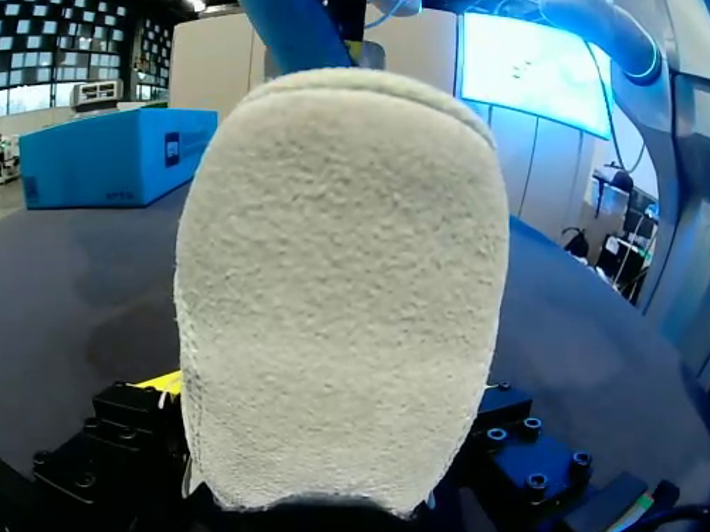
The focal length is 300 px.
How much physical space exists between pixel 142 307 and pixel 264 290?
0.586 feet

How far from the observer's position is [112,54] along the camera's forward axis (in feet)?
10.44

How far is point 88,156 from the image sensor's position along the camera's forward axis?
27.9 centimetres

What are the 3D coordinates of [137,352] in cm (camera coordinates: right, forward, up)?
(-11.8, 12.9, -5.0)

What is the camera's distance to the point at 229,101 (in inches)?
80.84

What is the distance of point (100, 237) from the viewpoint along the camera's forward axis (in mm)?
240

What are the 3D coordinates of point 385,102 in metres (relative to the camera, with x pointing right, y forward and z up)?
(0.005, 0.039, 0.023)

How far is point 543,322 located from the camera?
214 millimetres

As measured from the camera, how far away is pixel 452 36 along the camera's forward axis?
160.6 centimetres

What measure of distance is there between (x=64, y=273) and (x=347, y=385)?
279mm

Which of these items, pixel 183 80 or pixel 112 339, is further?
pixel 183 80

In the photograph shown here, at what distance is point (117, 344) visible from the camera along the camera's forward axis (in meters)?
0.13

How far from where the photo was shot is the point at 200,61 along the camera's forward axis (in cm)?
188.0

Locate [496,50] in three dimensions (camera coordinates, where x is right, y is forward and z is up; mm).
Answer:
(989, 1431, 1377)

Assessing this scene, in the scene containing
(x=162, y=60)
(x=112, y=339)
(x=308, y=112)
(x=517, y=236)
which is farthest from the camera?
(x=162, y=60)

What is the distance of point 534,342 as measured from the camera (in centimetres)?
19.0

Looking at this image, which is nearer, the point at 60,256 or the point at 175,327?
the point at 175,327

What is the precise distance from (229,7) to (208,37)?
9.466 ft

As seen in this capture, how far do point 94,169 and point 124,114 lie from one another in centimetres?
9.8

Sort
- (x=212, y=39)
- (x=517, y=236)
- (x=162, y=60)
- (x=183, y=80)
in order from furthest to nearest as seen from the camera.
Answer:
1. (x=162, y=60)
2. (x=183, y=80)
3. (x=212, y=39)
4. (x=517, y=236)

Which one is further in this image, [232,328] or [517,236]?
[517,236]

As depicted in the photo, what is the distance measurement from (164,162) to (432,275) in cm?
47.5

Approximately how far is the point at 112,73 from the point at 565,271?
22.184 feet
